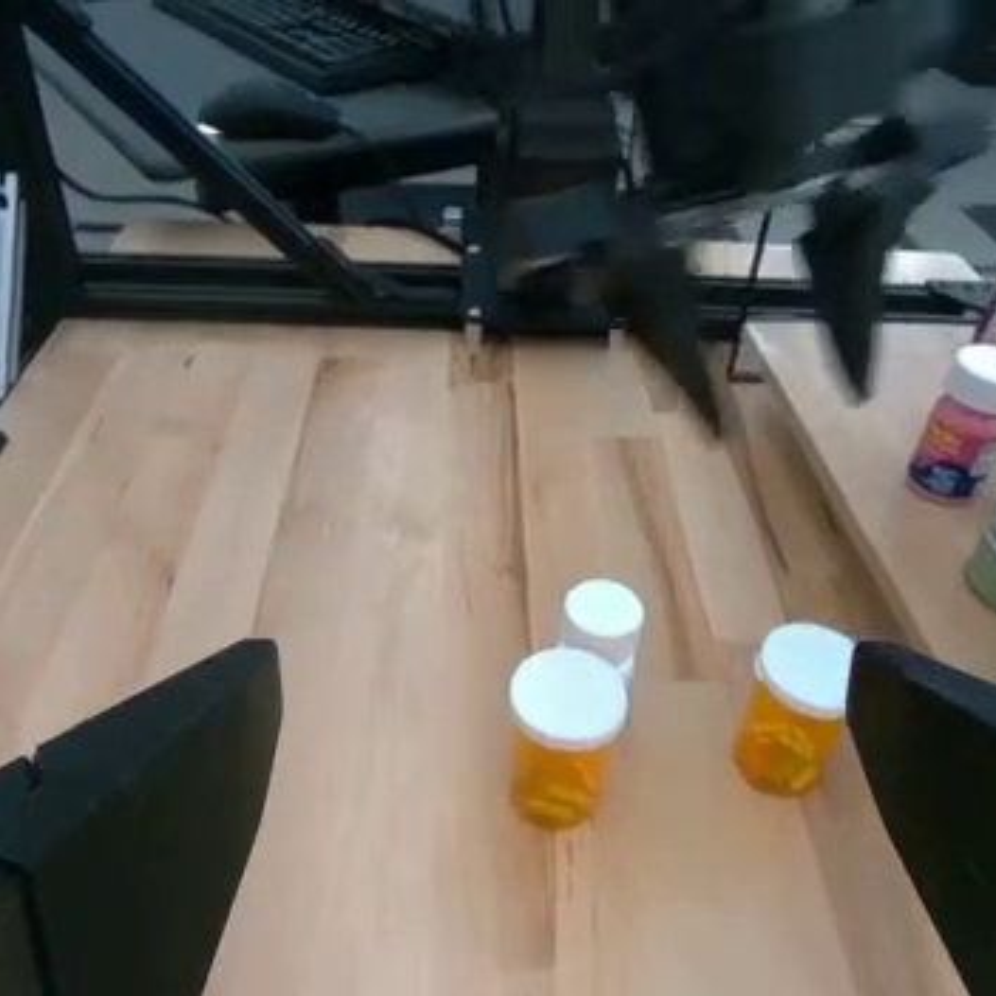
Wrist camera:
Can you tell whether the white-capped orange medicine bottle at (x=568, y=693) is broader than 60 millimetres? Answer yes or no.
No

Before I go further, how long is the white-capped orange medicine bottle at (x=568, y=693)? In mm, please. Use a full sentence.
The true length of the white-capped orange medicine bottle at (x=568, y=693), not its pixel size, is 75 millimetres.

the depth at the pink bottle at (x=991, y=378)? In mm, please. Use a full sentence.
The pink bottle at (x=991, y=378) is at a depth of 453 millimetres.

